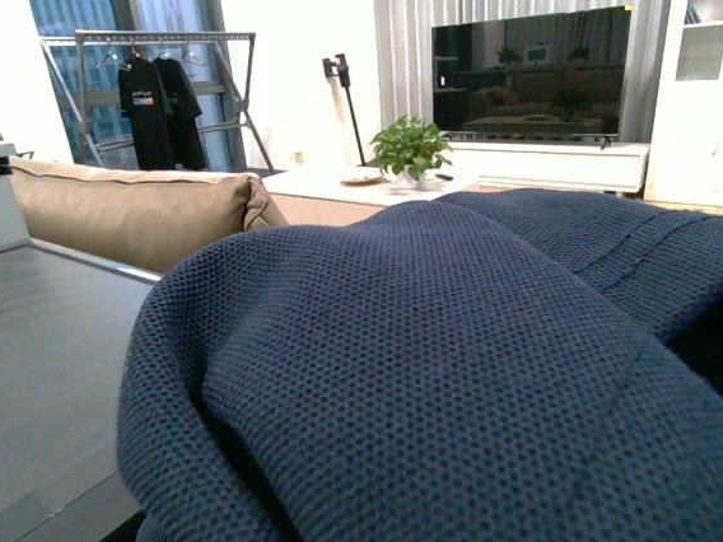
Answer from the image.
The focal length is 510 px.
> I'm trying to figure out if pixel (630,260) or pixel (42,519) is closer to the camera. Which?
Pixel (630,260)
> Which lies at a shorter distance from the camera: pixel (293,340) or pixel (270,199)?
Pixel (293,340)
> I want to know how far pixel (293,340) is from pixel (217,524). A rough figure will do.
Approximately 22 millimetres
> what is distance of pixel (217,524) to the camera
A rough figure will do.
Approximately 56 millimetres
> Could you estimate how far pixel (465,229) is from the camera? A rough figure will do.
Approximately 77 millimetres
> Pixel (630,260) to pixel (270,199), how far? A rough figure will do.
Approximately 675 millimetres
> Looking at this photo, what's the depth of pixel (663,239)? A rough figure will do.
Approximately 73 millimetres
